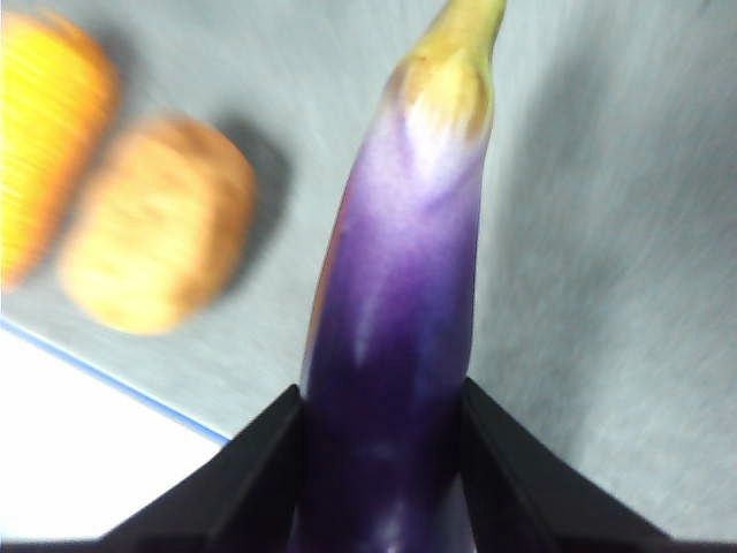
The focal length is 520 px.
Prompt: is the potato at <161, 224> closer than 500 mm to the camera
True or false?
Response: True

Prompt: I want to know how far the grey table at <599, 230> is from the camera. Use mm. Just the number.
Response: 216

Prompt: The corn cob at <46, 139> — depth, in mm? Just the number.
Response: 234

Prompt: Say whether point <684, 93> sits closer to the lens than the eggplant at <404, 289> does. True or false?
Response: False

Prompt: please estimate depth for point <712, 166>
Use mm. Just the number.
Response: 207

